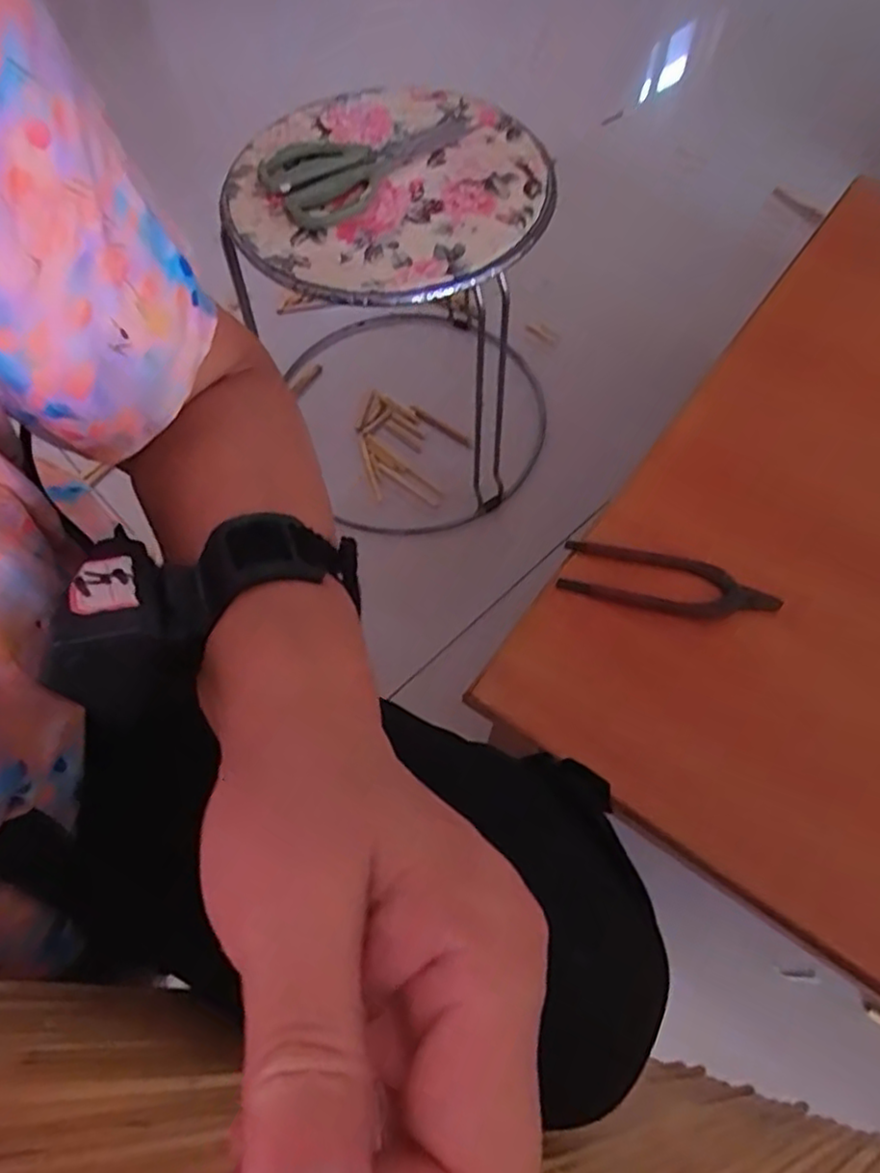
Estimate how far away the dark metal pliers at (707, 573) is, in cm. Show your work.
Edges: (571, 554), (779, 598)
Real size across the view: about 15.7 cm
Size in the image = sqrt((779 - 571)^2 + (598 - 554)^2) = 213 px
Focal length: about 680 px
Distance = focal length * real size / size in the image = 680 * 15.7 / 213 = 50.1 cm
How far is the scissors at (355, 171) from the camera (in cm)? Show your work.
Edges: (289, 217), (463, 116)
Real size across the view: about 18.4 cm
Size in the image = sqrt((463 - 289)^2 + (217 - 116)^2) = 201 px
Distance = focal length * real size / size in the image = 680 * 18.4 / 201 = 62.2 cm
